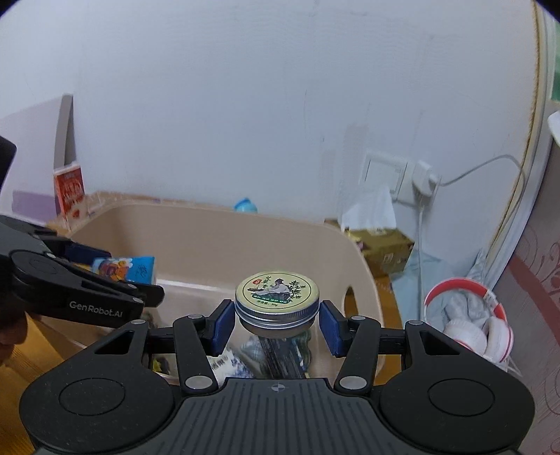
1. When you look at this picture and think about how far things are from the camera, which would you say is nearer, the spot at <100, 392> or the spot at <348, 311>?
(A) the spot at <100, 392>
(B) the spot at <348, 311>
A
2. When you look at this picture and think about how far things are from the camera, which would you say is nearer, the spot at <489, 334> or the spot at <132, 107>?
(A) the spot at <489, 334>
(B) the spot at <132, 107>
A
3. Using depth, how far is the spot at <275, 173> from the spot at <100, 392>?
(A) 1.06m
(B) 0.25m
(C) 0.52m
C
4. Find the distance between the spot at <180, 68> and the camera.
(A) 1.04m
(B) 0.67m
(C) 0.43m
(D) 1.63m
C
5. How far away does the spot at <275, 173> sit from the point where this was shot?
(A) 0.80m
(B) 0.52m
B
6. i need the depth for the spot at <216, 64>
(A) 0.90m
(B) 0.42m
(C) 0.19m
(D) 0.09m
B
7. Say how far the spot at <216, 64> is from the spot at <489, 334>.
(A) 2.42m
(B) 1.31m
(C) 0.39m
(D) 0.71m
D
